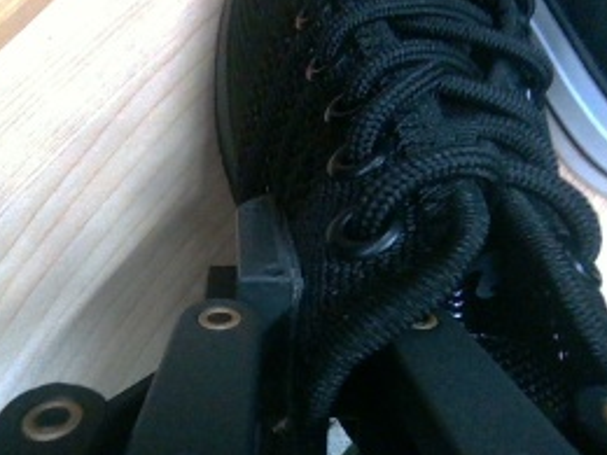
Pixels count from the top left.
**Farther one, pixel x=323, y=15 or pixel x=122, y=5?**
pixel x=122, y=5

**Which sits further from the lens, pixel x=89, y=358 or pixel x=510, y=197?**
pixel x=89, y=358

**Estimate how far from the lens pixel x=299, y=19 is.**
approximately 11cm

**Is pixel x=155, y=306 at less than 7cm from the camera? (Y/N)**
N

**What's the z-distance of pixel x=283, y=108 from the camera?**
approximately 11cm

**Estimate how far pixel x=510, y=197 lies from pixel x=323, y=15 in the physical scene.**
approximately 5cm

